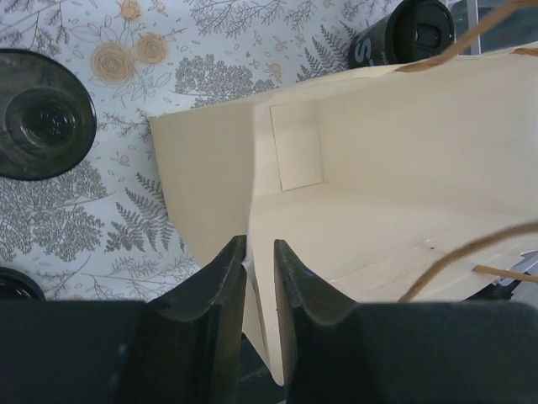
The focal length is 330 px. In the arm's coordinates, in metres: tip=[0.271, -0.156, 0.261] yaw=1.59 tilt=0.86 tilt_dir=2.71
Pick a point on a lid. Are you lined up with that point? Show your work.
Lid: pixel (424, 24)
Going straight down, the gripper lands at: (170, 198)
Gap right in the image ≈ 0.252 m
Gap up in the image ≈ 0.181 m
Image right, in the arm's axes = (cos(yaw), sin(yaw)) = (cos(1.59), sin(1.59)) = (-0.019, 1.000)
Image up, in the arm's axes = (-sin(yaw), cos(yaw)) = (-1.000, -0.019)
Move = gap right × image right + gap up × image up = 0.252 × (-0.019, 1.000) + 0.181 × (-1.000, -0.019) = (-0.186, 0.249) m
New position = tip + move = (0.271, -0.156) + (-0.186, 0.249) = (0.085, 0.093) m
Length of the move = √((-0.186)² + 0.249²) = 0.311 m
Lined up (within 0.02 m)? 0.311 ≥ 0.02, so no
